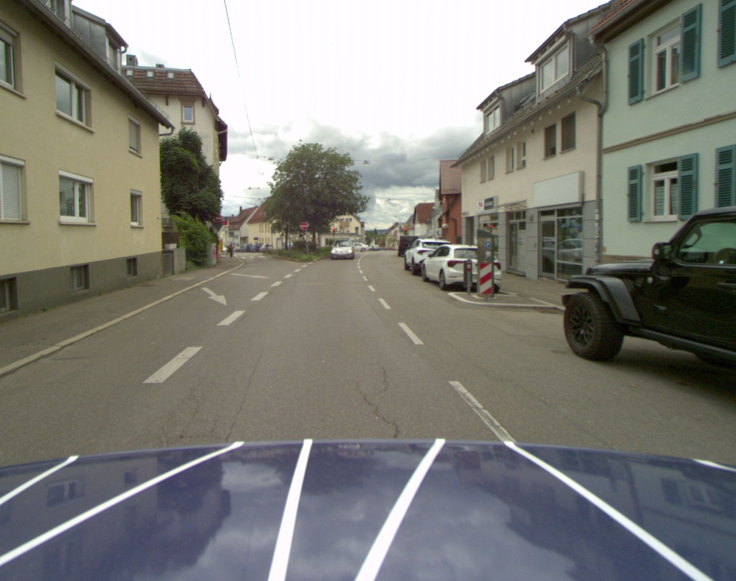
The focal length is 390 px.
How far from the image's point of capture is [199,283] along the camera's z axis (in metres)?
15.5

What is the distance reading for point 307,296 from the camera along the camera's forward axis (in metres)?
11.3

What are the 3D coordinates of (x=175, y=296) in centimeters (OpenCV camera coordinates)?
(-636, 22, 1209)

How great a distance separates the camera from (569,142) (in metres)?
13.6

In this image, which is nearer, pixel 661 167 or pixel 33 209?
pixel 33 209

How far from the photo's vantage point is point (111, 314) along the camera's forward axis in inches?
352

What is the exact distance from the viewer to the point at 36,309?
8.17 meters

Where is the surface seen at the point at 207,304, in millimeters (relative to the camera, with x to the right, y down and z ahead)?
(-4553, 393, 10520)

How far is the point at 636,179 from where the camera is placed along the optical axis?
416 inches

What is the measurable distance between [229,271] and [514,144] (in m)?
16.1

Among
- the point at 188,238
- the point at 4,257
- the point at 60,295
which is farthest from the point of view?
the point at 188,238

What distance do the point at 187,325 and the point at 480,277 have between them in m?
6.83

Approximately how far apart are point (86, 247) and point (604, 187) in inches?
579

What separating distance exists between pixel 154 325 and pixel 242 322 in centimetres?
197

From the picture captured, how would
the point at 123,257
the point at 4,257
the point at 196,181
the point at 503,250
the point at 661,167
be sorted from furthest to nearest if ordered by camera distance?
the point at 196,181, the point at 503,250, the point at 123,257, the point at 661,167, the point at 4,257

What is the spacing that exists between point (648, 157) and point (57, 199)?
1465 centimetres

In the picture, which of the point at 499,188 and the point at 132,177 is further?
the point at 499,188

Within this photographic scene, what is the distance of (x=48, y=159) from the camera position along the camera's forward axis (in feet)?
27.1

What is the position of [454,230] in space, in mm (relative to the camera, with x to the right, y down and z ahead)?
(7269, -5386, 35660)

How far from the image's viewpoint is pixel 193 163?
23359 mm

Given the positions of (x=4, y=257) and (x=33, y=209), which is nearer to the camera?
(x=4, y=257)

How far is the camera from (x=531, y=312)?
392 inches

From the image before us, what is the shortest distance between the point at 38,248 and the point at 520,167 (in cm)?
1722
